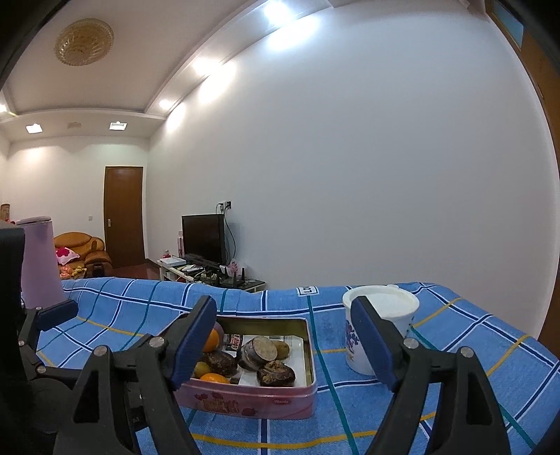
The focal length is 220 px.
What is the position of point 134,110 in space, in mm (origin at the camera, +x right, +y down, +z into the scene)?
(-2654, -2338, 2622)

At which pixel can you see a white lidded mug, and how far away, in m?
(397, 304), 0.235 m

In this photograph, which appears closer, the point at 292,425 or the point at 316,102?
the point at 292,425

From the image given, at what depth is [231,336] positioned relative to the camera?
1.046ft

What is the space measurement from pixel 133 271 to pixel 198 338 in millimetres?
4257

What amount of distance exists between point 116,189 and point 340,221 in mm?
4366

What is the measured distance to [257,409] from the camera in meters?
0.168

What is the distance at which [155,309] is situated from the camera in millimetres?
352

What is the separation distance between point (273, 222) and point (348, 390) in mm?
1429

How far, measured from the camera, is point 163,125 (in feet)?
10.238

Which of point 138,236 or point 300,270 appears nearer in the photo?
point 300,270

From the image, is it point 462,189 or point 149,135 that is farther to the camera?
point 149,135

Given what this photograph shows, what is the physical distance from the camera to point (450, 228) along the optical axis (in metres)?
0.839

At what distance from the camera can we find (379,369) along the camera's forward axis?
0.244 ft

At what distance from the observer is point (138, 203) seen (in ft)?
12.266

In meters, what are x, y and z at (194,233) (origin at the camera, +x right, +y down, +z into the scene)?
(-0.915, -0.080, 2.097)

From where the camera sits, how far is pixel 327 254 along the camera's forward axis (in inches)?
52.39

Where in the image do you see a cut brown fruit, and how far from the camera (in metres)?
(261, 350), 0.240 metres

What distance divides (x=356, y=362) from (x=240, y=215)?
169.3 cm
